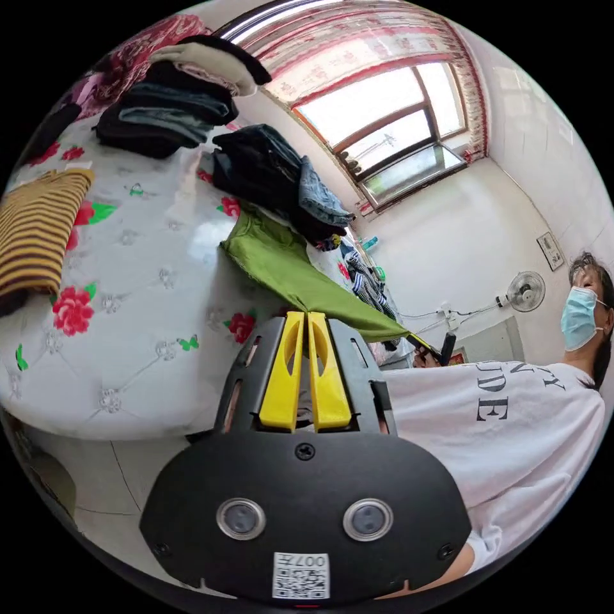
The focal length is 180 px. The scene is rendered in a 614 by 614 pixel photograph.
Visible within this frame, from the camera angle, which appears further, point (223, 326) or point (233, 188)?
point (233, 188)

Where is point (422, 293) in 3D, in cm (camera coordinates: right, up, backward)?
(147.7, 24.7, -208.1)

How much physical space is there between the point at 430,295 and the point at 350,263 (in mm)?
1430

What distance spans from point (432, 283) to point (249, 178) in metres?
2.326

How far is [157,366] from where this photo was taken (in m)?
0.223

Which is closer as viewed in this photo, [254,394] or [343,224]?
[254,394]

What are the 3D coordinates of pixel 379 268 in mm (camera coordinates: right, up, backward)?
(972, 610, -2354)

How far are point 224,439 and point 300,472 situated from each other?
0.027m

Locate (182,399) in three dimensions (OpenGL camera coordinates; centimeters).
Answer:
(-21.2, -14.4, -23.4)

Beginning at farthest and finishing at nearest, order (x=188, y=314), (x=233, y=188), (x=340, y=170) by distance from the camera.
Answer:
1. (x=340, y=170)
2. (x=233, y=188)
3. (x=188, y=314)

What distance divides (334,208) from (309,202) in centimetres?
18.1

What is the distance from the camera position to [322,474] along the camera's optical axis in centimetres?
4.0

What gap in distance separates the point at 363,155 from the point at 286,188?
7.420 ft

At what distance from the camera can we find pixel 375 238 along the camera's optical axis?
2344 millimetres

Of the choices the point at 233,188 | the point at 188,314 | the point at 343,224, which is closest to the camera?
the point at 188,314

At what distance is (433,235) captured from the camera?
1937mm

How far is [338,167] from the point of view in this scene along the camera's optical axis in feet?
5.744

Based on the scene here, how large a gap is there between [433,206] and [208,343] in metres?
2.892

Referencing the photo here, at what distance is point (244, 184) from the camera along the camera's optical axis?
53.2 centimetres

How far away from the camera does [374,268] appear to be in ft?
7.506

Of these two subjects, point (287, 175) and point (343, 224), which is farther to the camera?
point (343, 224)

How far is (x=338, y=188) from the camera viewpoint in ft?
6.713

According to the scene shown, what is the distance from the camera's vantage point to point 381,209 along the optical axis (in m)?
2.107
